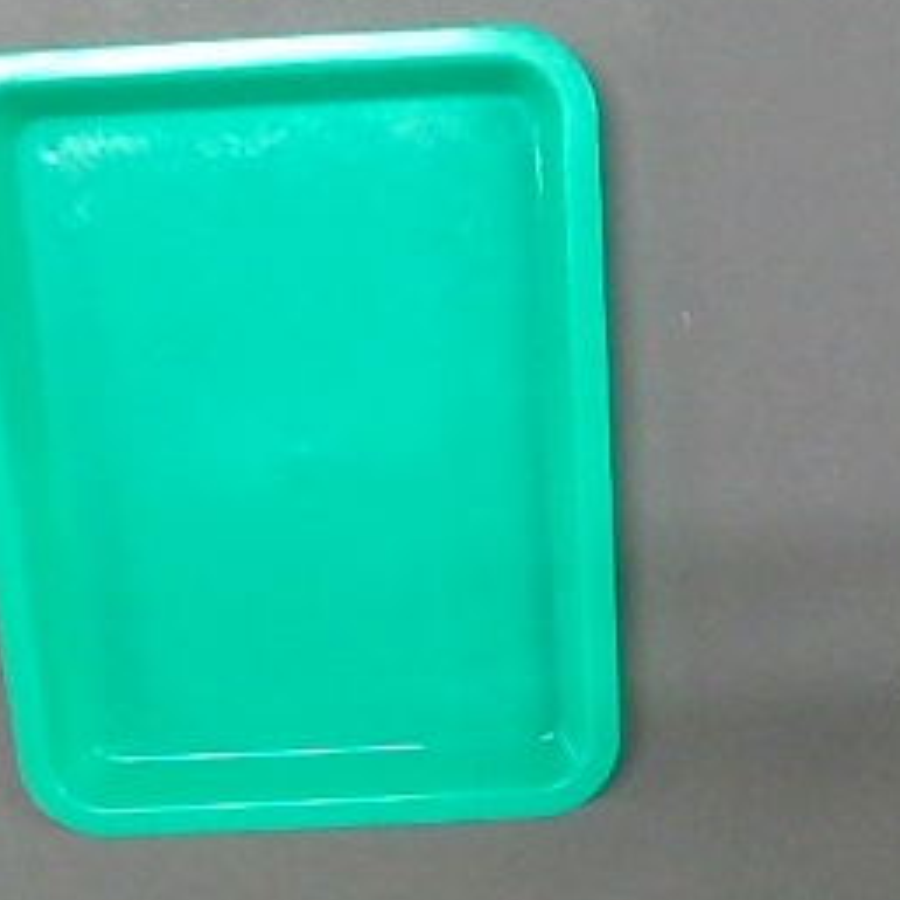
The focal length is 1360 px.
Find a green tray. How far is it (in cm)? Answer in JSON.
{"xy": [274, 281], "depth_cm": 56.9}
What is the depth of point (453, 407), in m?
0.582
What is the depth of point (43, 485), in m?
0.578
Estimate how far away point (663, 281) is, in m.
0.570
